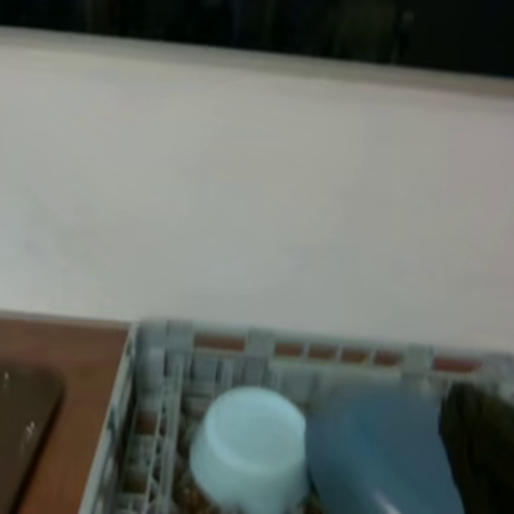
The plate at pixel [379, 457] sits 33.7 cm from the gripper's fingertips.
To be aimed dead at the bowl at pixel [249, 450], I should move in my camera view down.
The along-axis distance from the fingertips to the bowl works out to 22.0 cm.
